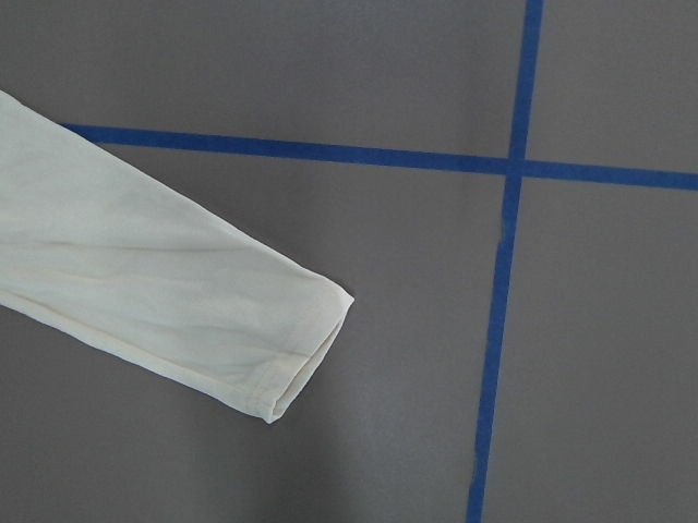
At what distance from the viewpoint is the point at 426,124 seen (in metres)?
0.30

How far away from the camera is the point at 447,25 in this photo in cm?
29.4

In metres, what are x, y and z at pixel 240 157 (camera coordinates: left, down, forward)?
(0.067, -0.062, 0.306)

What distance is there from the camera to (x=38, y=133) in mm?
307

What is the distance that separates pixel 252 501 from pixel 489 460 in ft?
0.51

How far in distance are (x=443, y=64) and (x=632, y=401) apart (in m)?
0.24

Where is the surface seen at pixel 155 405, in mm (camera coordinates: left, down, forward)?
(126, 94, 325)

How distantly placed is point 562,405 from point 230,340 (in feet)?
0.70

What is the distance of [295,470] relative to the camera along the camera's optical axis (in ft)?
1.07

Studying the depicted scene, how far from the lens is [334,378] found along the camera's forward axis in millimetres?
320

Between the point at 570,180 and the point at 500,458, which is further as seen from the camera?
the point at 500,458

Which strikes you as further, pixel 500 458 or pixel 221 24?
pixel 500 458

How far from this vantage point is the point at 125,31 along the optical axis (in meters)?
0.30

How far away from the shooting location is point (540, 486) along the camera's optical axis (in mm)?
325

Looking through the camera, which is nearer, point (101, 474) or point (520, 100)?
point (520, 100)

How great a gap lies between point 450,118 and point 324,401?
192mm

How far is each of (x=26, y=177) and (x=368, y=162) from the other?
0.692 ft

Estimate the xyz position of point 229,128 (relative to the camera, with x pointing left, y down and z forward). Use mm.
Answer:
(73, -80, 305)

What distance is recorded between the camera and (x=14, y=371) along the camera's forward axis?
0.33 metres

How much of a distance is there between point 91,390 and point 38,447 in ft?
0.18

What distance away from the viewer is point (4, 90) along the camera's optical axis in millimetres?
306
